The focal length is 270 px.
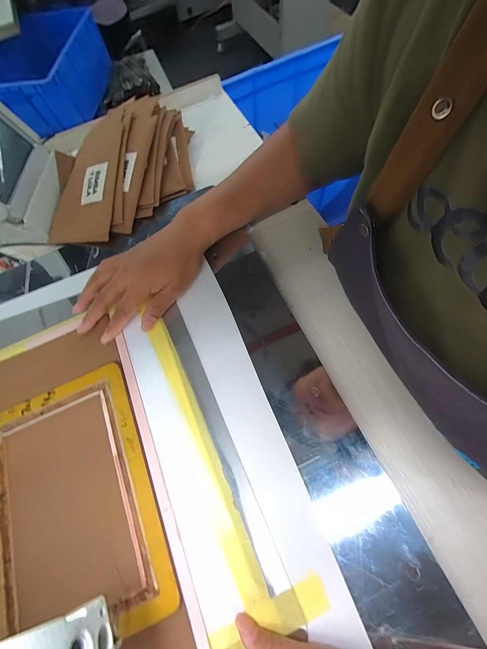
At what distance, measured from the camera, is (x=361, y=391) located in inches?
11.17

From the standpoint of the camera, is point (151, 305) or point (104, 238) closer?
point (151, 305)

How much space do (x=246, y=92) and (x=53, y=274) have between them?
0.598 meters

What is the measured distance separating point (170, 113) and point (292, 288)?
13.95 inches

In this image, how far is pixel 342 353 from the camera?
11.95 inches

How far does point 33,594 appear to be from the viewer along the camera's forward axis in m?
0.229

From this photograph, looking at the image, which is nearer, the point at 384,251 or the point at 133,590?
the point at 384,251

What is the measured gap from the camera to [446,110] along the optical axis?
0.530ft

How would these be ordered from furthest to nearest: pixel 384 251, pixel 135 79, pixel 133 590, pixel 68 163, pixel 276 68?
pixel 135 79 → pixel 276 68 → pixel 68 163 → pixel 133 590 → pixel 384 251

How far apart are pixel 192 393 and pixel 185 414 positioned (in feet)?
0.073

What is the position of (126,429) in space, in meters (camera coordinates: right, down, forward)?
(-0.120, 0.108, 0.277)

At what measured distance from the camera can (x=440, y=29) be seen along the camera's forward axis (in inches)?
6.25

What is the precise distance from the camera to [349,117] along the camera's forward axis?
26.2cm

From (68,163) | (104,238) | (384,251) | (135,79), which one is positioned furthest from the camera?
(135,79)

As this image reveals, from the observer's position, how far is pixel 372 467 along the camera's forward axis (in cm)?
25.5

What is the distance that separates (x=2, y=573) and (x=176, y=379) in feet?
0.747

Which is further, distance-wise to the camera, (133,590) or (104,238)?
(104,238)

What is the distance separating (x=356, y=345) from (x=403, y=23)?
259mm

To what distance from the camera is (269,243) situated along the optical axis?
37.7 centimetres

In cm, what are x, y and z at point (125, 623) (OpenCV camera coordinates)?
(-9.6, 24.6, 22.1)

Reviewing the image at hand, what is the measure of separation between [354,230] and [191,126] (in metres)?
0.421

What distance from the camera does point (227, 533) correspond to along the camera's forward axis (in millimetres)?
239

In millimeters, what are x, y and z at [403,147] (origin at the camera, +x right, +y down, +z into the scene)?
(108, -119, 181)
